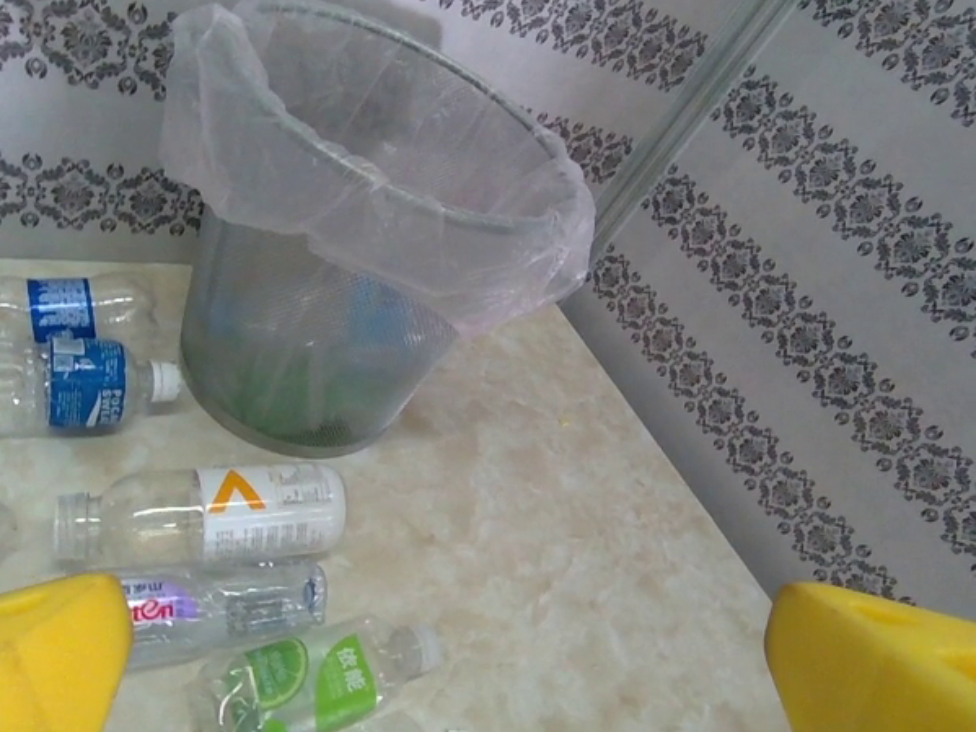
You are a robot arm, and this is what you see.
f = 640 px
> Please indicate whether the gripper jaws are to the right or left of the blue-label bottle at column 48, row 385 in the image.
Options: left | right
right
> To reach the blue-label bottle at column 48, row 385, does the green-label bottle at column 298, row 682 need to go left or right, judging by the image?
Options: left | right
left
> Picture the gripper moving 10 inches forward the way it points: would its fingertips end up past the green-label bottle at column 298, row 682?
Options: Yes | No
Yes
